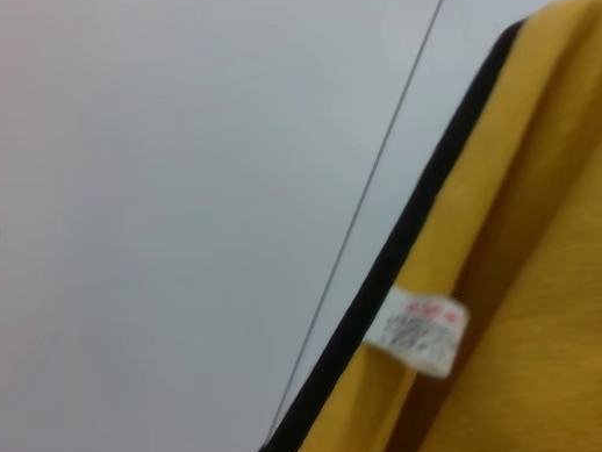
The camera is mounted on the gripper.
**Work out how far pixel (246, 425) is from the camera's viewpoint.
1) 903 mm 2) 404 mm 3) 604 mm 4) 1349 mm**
3)

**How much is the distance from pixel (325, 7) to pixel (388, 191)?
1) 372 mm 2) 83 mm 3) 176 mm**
3)

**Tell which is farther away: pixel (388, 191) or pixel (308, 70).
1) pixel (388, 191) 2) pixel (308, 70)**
1)

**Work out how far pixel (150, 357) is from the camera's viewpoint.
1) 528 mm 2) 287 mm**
1)

